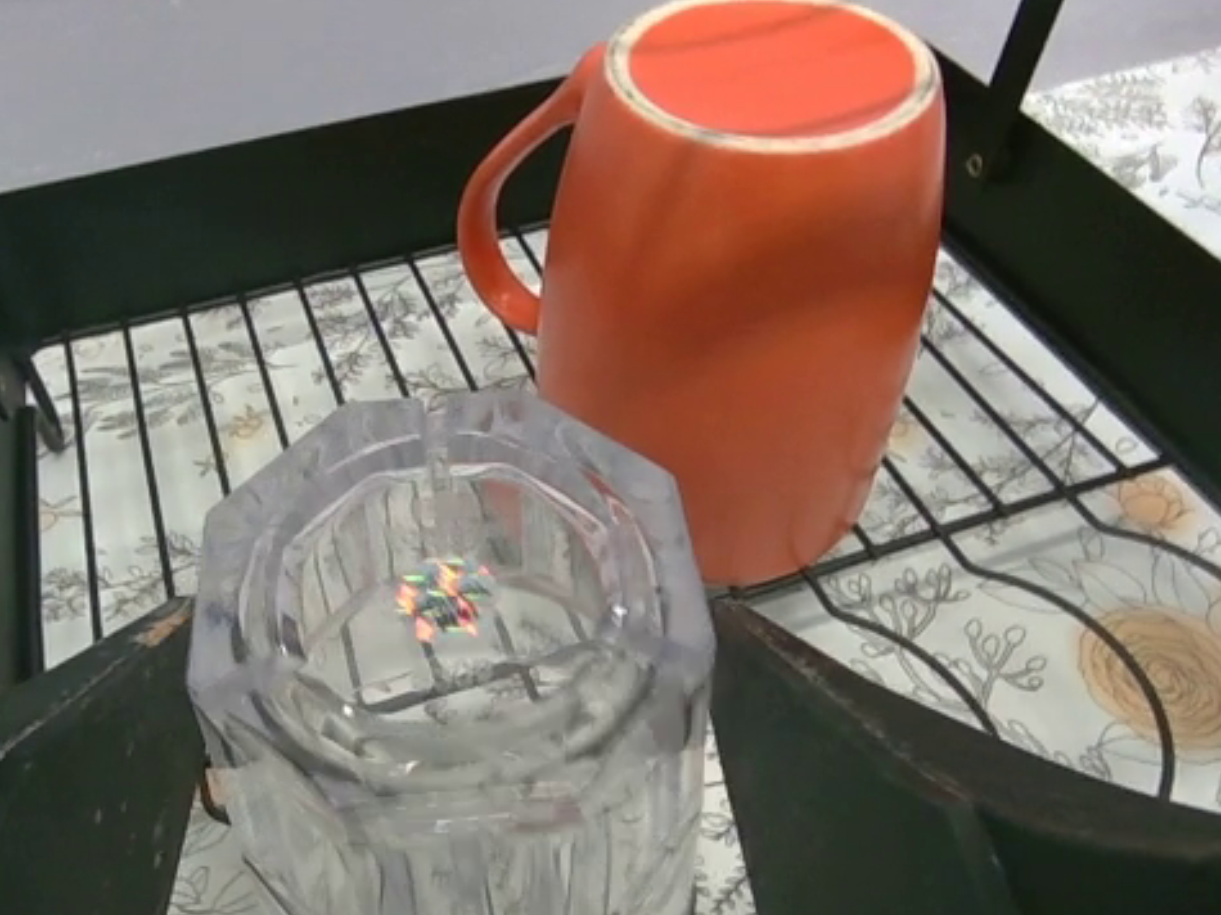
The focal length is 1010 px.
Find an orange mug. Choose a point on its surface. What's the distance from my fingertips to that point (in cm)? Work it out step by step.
Where the fingertips would meet: at (458, 624), depth ≈ 14.9 cm
Orange mug: at (726, 314), depth ≈ 17.7 cm
Forward = object depth - fingertip depth = 17.7 - 14.9 = 2.8 cm
Right of the fingertips ≈ 4.7 cm
Down from the fingertips ≈ -5.1 cm
Total distance = √(forward² + right² + down²) = √(2.8² + 4.7² + (-5.1)²) = 7.5 cm
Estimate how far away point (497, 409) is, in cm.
14.4
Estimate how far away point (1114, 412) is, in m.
0.26
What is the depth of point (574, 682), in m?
0.12
